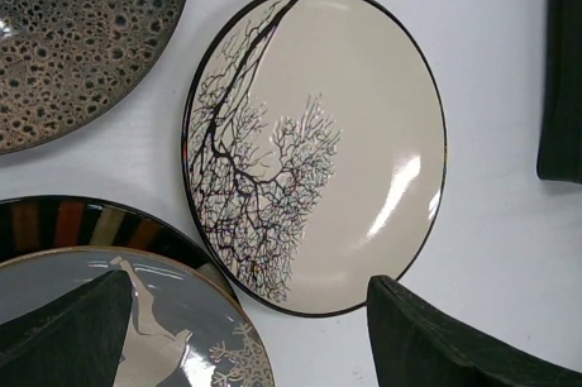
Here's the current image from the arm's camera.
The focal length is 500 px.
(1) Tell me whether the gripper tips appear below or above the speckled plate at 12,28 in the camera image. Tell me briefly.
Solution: In the camera image, the gripper tips are below the speckled plate at 12,28.
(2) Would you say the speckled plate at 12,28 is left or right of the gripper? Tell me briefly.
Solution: Easy: left.
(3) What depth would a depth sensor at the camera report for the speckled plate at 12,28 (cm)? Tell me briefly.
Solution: About 23.1 cm.
